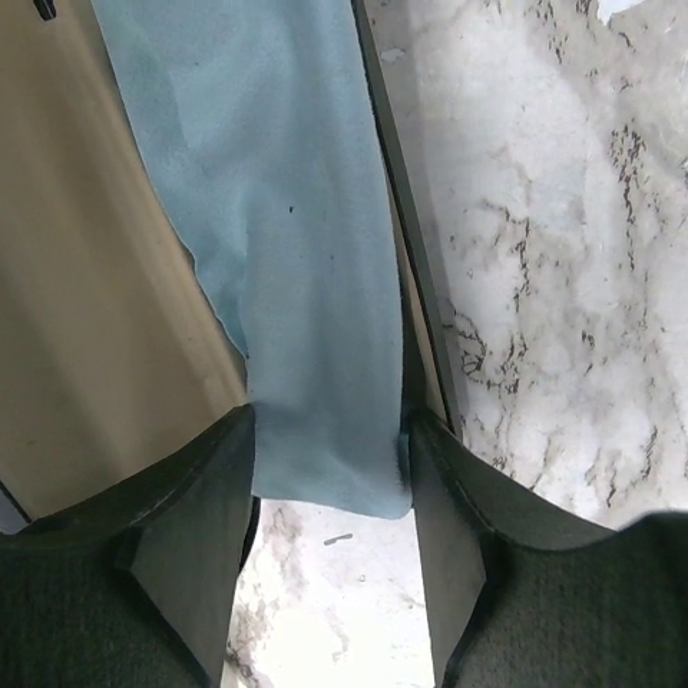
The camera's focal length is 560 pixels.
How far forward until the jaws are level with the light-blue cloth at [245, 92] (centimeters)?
4.0 centimeters
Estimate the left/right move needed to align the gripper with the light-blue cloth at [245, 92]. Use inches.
0.7 inches to the left
